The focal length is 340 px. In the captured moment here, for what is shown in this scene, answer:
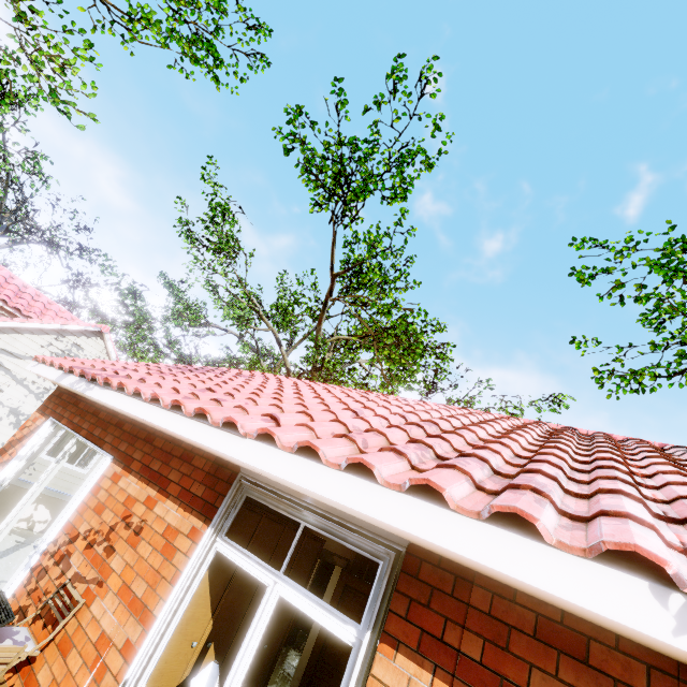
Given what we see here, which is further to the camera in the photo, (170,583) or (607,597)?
(170,583)

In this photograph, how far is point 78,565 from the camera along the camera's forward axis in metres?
4.02

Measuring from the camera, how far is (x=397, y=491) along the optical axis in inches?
90.4

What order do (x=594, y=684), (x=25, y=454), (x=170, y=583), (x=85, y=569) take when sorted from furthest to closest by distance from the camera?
(x=25, y=454) > (x=85, y=569) > (x=170, y=583) > (x=594, y=684)

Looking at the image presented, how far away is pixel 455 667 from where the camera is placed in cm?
210

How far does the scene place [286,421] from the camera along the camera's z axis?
12.2ft

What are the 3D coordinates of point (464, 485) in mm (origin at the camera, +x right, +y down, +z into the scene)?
(812, 957, 2311)

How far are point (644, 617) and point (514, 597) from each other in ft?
2.76

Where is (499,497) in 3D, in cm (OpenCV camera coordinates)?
(94, 92, 206)

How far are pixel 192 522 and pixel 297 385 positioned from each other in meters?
4.12

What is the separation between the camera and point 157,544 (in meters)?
3.69

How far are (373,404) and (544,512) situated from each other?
14.3 ft

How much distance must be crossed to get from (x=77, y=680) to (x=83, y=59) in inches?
392

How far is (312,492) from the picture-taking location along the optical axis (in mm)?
2594

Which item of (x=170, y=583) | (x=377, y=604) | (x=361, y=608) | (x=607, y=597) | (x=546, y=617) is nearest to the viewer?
(x=607, y=597)

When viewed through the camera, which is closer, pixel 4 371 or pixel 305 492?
pixel 305 492

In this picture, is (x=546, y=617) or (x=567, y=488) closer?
(x=546, y=617)

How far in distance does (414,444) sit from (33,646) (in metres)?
4.14

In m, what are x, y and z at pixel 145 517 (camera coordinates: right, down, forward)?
(-2.31, 2.04, 4.01)

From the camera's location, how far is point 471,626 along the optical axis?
85.8 inches

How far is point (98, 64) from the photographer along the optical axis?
25.3 feet

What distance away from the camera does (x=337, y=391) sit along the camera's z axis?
7.88m

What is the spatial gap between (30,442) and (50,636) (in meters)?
4.50
